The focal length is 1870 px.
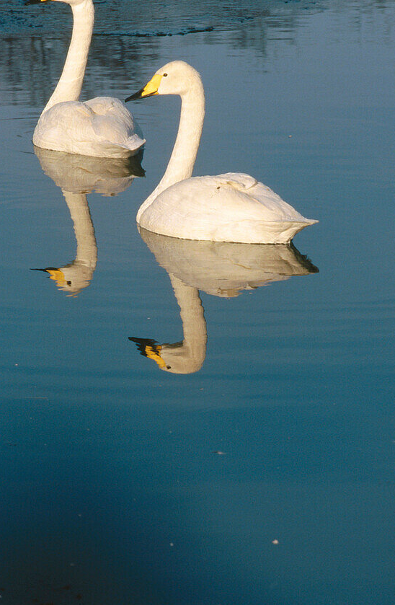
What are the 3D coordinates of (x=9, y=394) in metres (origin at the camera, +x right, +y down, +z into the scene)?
(-1.05, 0.51, 10.49)

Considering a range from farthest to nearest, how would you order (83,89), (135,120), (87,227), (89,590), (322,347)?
1. (83,89)
2. (135,120)
3. (87,227)
4. (322,347)
5. (89,590)

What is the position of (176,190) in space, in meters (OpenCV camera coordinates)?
(-0.17, -0.92, 15.39)

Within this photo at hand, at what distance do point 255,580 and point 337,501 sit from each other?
1.08 meters

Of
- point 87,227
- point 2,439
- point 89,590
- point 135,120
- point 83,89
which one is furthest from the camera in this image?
point 83,89

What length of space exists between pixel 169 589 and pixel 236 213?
7.27 meters

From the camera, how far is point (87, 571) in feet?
25.6

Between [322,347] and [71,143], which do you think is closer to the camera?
[322,347]

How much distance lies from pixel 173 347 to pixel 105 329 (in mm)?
756

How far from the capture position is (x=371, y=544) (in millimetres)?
8067

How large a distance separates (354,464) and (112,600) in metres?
2.05

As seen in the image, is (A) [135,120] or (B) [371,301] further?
(A) [135,120]

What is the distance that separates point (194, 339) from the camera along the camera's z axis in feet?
39.0

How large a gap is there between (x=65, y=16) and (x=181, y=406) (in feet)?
89.8

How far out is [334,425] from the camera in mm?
9876

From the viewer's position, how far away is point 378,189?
17560 mm

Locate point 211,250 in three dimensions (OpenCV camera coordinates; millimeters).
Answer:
(115, -424, 15312)

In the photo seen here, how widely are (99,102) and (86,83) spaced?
6.35 m

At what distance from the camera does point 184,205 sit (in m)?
15.2

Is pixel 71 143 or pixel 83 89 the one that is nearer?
pixel 71 143

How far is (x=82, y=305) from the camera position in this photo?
13064mm

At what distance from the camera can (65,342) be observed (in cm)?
1180

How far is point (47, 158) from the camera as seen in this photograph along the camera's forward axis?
68.9 feet
